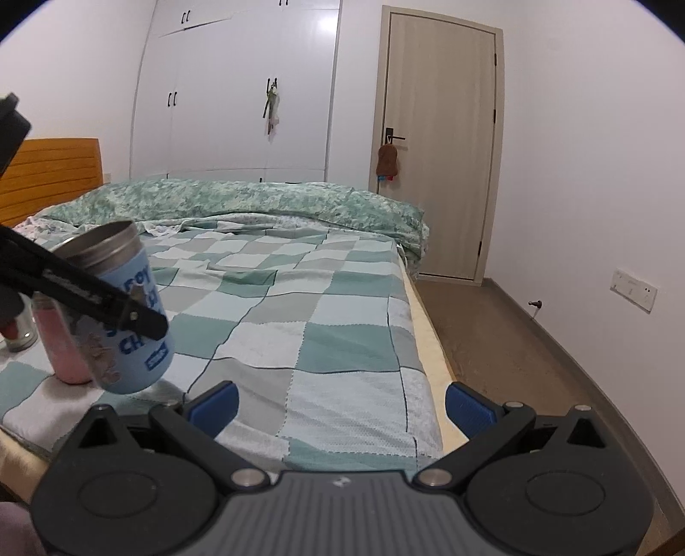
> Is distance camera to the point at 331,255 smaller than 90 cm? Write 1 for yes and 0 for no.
1
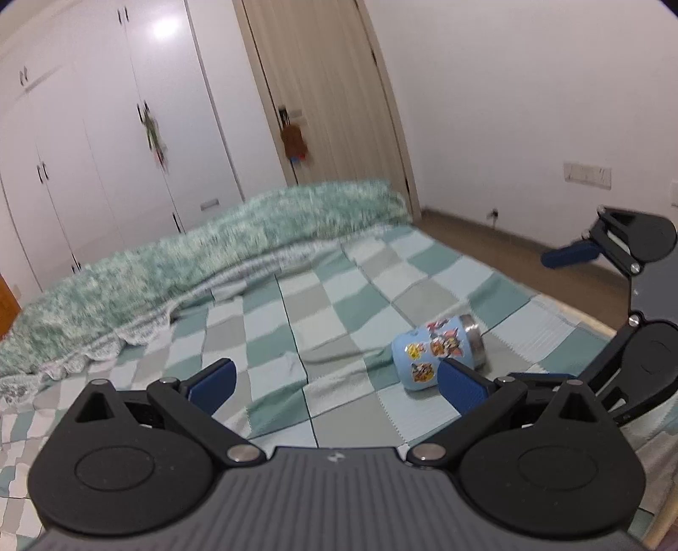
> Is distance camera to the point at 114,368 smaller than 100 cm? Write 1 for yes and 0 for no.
1
